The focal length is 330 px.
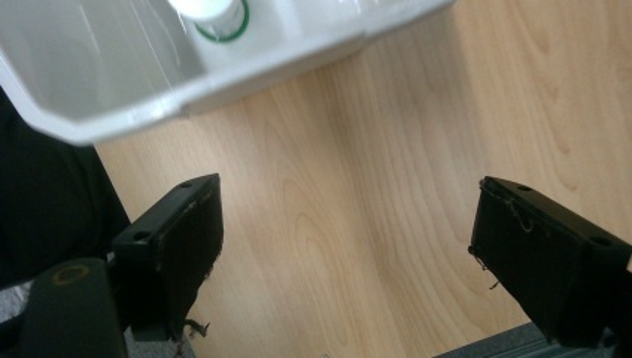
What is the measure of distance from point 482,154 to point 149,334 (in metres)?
0.27

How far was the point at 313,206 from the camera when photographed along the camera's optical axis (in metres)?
0.26

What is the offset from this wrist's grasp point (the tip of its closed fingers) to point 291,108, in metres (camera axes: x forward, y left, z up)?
(0.133, 0.027, 0.060)

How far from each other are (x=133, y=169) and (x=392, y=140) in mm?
200

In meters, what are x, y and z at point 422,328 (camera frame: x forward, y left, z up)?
(0.289, -0.096, -0.135)

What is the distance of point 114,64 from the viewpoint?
22.3 cm

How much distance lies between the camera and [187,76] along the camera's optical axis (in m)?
0.23

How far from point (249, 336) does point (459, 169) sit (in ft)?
0.74

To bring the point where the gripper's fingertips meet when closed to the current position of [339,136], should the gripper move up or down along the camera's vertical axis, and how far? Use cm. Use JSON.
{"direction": "up", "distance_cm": 3.9}

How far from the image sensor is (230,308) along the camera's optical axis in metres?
0.27

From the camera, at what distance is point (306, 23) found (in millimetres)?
233

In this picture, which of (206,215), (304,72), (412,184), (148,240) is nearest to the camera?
(148,240)

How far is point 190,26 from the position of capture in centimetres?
22.7

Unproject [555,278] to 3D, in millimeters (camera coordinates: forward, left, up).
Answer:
(69, -51, -21)

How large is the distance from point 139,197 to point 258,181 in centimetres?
9.2

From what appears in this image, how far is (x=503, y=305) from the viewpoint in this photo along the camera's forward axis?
0.29 meters

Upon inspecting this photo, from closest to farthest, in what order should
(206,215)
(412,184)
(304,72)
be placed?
(206,215) < (304,72) < (412,184)

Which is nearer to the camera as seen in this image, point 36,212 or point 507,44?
point 507,44

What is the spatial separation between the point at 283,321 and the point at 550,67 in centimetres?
30.0

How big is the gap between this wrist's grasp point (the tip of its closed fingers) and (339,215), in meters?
0.15

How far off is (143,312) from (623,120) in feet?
1.18

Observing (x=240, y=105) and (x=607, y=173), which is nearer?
(x=240, y=105)

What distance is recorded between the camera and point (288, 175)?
255 millimetres

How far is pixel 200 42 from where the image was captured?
0.23 m

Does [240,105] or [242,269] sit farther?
[242,269]

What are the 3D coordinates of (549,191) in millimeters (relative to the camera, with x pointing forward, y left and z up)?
(274, -199, -11)

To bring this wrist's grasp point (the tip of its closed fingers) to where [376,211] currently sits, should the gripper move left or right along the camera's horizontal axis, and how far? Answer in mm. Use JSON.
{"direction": "right", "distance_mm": 41}
